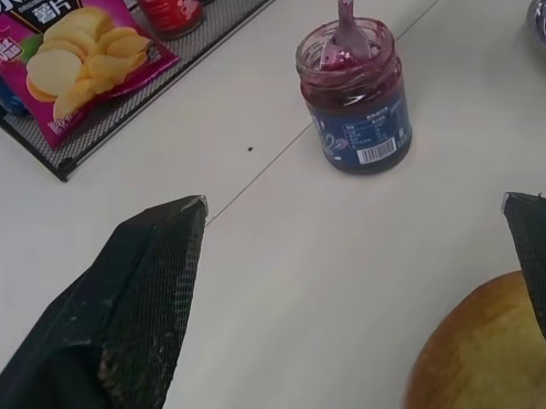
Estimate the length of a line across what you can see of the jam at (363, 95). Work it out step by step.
True span ≈ 5.3 cm
Opposite edges: (307, 106), (403, 88)
Span in the image = √((403 − 307)² + (106 − 88)²) = 98 px
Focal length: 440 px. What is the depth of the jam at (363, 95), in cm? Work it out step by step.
Depth = focal length × true span ÷ span in the image = 440 × 5.3 ÷ 98 = 23.8 cm
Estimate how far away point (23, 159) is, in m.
0.390
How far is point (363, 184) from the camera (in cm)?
27.1
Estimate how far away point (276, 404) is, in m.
0.200
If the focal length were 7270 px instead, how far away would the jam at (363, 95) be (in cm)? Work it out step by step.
Depth = focal length × true span ÷ span in the image = 7270 × 5.3 ÷ 98 = 393.2 cm
